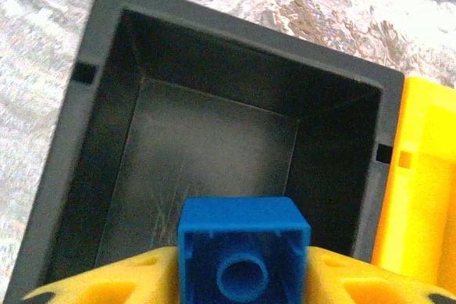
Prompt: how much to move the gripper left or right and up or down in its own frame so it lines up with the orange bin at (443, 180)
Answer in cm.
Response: right: 14.3 centimeters, down: 4.0 centimeters

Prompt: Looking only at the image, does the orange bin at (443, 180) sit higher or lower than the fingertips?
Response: higher

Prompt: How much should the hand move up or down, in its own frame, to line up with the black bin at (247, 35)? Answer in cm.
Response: up: 6.1 centimeters

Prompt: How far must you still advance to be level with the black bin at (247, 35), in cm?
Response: 5.0 centimeters

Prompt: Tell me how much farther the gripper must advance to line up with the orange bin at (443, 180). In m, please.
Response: 0.116 meters

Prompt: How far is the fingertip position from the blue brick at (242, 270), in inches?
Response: 0.3 inches

